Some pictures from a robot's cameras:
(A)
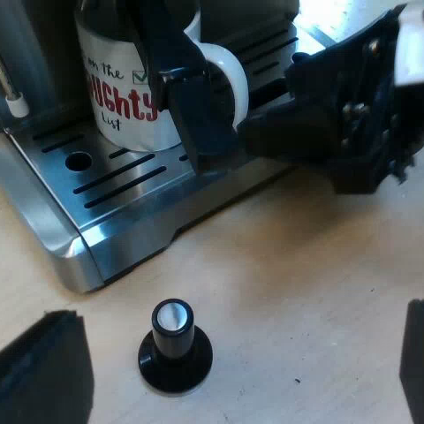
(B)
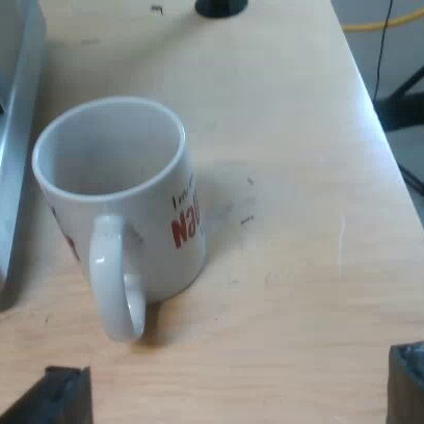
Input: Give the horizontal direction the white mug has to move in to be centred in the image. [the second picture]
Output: right
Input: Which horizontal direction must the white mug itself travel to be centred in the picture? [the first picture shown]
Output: right
